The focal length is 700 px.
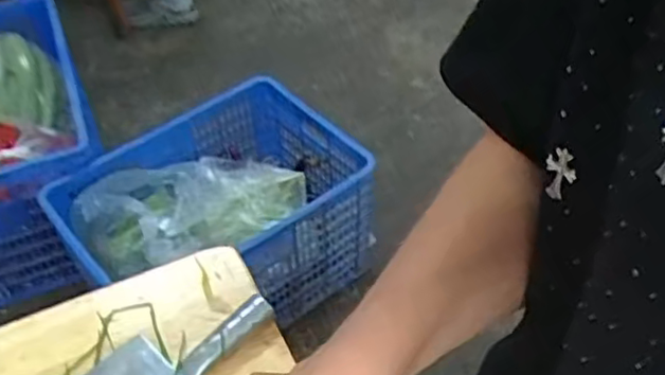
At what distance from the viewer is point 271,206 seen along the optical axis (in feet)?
5.163

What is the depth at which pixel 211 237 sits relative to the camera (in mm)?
1434

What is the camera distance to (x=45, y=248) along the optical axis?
1588 mm

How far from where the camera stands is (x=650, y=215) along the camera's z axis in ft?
0.845

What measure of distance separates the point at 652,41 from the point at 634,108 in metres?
0.026

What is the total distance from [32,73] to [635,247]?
5.987 feet

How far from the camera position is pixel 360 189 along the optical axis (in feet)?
4.811

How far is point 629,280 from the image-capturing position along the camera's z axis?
0.267 meters

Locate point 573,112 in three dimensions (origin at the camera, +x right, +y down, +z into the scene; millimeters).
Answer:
(107, -33, 308)

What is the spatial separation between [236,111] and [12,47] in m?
0.634

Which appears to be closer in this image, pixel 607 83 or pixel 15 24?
pixel 607 83

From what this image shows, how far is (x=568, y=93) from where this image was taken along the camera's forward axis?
0.307 meters

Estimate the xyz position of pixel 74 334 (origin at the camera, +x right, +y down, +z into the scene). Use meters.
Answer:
(-0.281, 0.160, 0.756)

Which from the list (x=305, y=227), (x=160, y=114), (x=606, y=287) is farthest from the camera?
(x=160, y=114)

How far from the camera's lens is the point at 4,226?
150.2 cm

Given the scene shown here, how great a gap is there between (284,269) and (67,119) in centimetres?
67.7

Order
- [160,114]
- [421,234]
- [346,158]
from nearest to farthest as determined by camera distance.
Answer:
[421,234], [346,158], [160,114]

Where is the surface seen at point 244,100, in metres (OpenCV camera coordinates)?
(-0.212, -0.210, 1.667)

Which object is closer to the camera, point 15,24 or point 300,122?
point 300,122

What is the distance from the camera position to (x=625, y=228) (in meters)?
0.271

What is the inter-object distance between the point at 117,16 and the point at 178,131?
77.2 cm

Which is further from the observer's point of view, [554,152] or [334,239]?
[334,239]

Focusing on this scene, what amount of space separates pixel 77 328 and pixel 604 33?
65.3 centimetres
